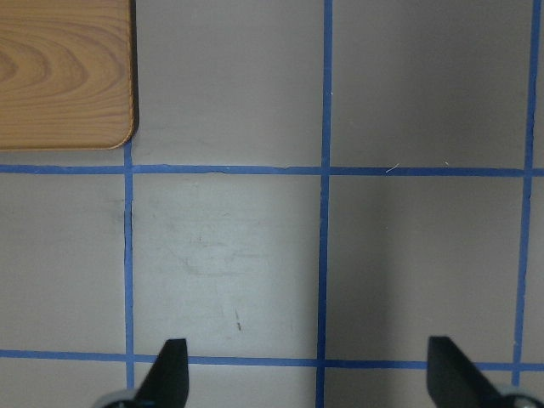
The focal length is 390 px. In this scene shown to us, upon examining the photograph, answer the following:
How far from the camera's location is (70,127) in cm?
47.9

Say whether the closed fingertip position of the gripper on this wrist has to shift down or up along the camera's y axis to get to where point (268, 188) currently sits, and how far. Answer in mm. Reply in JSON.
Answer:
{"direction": "up", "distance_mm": 77}

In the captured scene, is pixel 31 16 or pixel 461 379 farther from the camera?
pixel 31 16

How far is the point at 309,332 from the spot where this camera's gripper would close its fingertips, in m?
0.345

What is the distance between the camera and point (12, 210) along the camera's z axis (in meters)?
0.491

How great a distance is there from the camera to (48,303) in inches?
19.56

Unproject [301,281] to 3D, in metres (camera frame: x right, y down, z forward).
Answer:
(0.032, 0.097, 0.485)

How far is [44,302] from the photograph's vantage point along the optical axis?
0.497 metres

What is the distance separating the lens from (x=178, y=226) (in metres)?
0.486

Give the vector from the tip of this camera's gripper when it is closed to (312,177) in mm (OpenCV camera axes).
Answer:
(33, -90, 316)

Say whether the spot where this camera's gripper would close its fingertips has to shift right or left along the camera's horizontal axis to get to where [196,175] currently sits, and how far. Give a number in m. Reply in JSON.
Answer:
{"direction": "left", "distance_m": 0.108}

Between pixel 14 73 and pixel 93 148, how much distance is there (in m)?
0.133

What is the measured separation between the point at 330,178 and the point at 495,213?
203 mm

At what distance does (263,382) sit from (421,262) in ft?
0.812

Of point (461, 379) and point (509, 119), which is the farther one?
point (509, 119)

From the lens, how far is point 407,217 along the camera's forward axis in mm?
476

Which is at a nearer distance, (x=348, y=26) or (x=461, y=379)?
(x=461, y=379)

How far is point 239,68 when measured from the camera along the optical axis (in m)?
0.471

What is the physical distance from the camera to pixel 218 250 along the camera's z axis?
48.6 cm

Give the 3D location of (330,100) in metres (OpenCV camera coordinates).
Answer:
(0.065, -0.123, 0.471)

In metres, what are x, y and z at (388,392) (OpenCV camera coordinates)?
(0.141, 0.236, 0.490)

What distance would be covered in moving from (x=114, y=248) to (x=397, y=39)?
426mm

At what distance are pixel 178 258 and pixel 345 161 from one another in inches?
9.38

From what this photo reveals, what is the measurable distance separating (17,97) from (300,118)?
0.347m

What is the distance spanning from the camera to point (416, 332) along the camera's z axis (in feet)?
1.589
